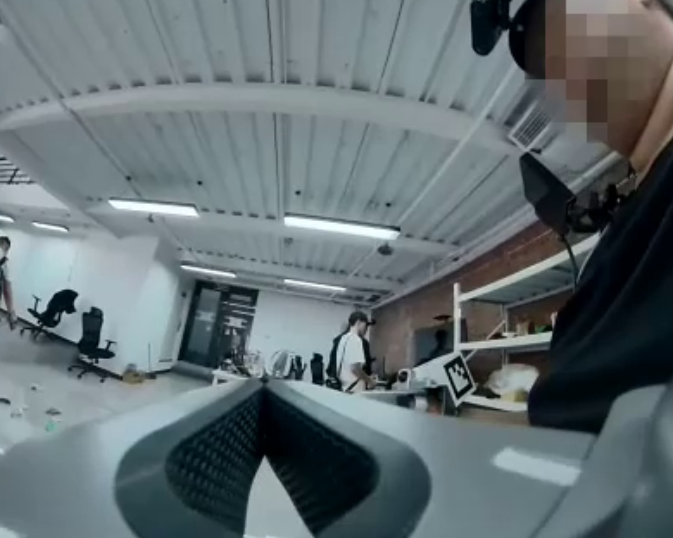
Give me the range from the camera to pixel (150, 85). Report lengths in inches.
53.9 in.
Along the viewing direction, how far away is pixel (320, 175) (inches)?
99.5 in.
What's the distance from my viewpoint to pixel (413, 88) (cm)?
157.9 cm.
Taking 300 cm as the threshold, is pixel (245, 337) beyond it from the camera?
Yes.
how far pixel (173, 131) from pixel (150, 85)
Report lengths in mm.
544 mm.
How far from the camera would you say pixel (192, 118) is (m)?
1.740 m.
